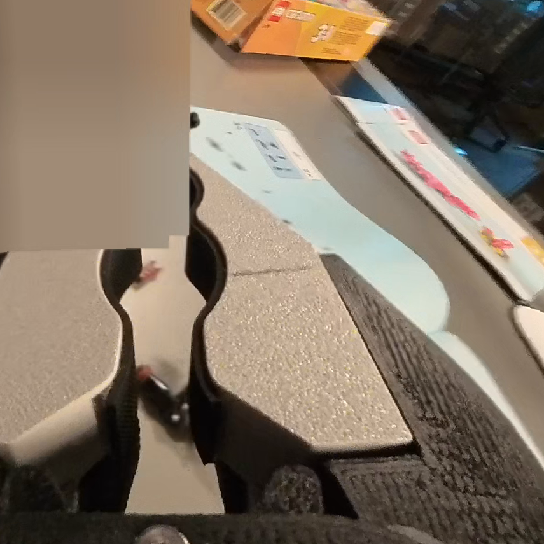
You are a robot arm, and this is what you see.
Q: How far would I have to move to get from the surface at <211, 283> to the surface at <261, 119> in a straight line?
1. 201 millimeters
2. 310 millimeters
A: 2. 310 millimeters
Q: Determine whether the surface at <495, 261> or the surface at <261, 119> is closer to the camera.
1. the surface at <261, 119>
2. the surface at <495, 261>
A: 1. the surface at <261, 119>
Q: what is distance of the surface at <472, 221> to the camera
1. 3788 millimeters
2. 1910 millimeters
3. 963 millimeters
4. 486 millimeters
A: 4. 486 millimeters
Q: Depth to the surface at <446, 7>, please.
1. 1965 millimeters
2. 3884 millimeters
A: 2. 3884 millimeters
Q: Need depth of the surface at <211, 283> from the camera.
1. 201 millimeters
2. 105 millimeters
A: 2. 105 millimeters
